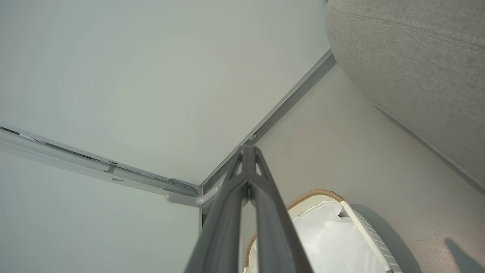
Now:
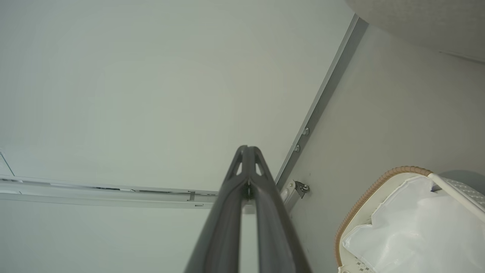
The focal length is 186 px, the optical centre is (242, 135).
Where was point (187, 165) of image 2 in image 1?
[119, 133]
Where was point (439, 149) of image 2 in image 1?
[352, 185]
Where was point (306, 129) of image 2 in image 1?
[253, 136]
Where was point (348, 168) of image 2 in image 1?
[278, 181]
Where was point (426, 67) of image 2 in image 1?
[363, 117]
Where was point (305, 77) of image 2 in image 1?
[269, 89]
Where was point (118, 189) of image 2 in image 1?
[17, 134]
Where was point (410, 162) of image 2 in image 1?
[328, 189]
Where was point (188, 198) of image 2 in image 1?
[105, 169]
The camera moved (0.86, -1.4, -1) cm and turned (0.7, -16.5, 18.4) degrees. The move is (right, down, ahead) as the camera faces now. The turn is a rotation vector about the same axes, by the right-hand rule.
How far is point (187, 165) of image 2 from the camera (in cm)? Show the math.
Match in image 1: (119, 133)
Lens distortion: small
Corrected for the turn = (119, 133) rotated by (-0.7, 16.5, -18.4) degrees = (189, 162)
Disparity in y = 162 - 165 = -3 px, too small to triangulate
Depth: about 81.2 cm
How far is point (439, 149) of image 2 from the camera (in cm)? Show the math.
Match in image 1: (352, 185)
Lens distortion: too large to triangulate
Depth: about 37.1 cm
